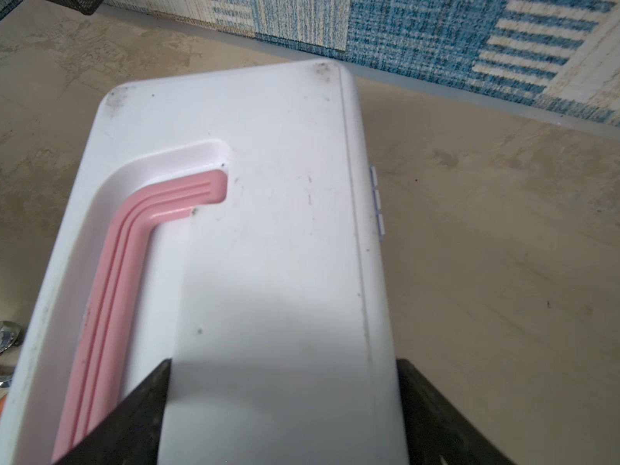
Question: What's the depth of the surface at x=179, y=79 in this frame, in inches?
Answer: 5.1 inches.

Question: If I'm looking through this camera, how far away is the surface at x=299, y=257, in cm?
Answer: 9.1 centimetres.

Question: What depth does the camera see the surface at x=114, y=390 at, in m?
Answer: 0.088 metres.

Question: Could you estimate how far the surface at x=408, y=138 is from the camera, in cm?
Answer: 26.7 centimetres.

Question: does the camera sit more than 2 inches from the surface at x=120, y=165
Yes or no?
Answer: Yes.

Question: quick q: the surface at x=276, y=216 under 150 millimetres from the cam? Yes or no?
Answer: Yes.

